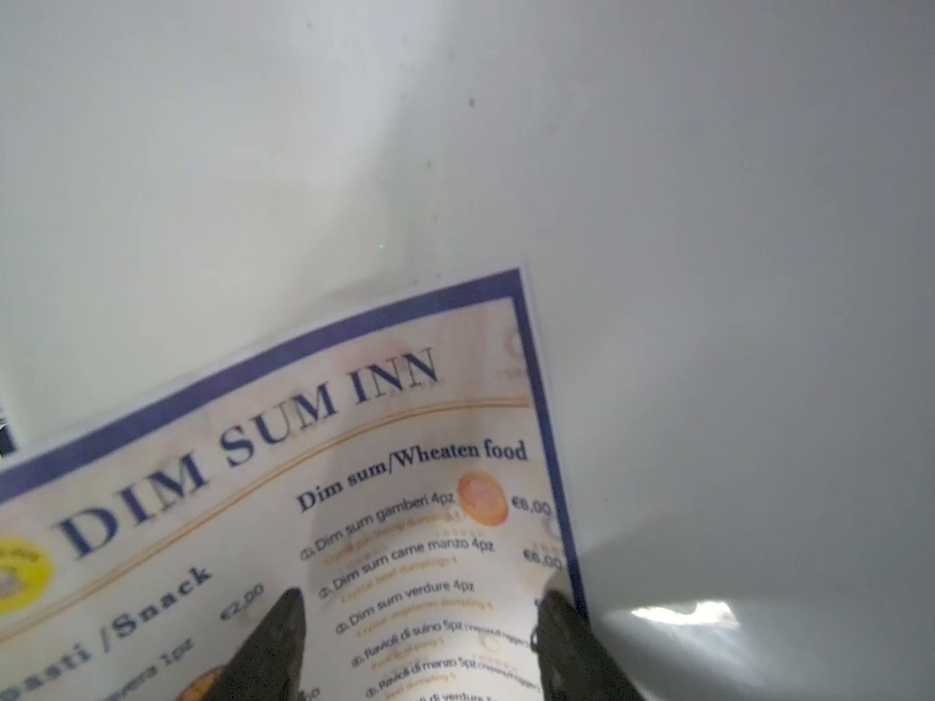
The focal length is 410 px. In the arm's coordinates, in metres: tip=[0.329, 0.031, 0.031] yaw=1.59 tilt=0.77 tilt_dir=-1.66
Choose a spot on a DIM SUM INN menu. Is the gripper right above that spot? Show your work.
DIM SUM INN menu: pixel (344, 469)
Spot straight below the gripper: (470, 578)
Error right in the picture: about -0.027 m
Error up in the picture: about 0.026 m
Picture right, in the arm's axes = (cos(yaw), sin(yaw)) = (cos(1.59), sin(1.59)) = (-0.019, 1.000)
Picture up, in the arm's axes = (-sin(yaw), cos(yaw)) = (-1.000, -0.019)
Move = error right * picture right + error up * picture up = -0.027 * (-0.019, 1.000) + 0.026 * (-1.000, -0.019) = (-0.025, -0.027) m
Target = tip + move = (0.329, 0.031) + (-0.025, -0.027) = (0.304, 0.004) m
Distance to move = sqrt((-0.025)^2 + (-0.027)^2) = 0.037 m
Lined up (within 0.02 m)? 0.037 >= 0.02, so no
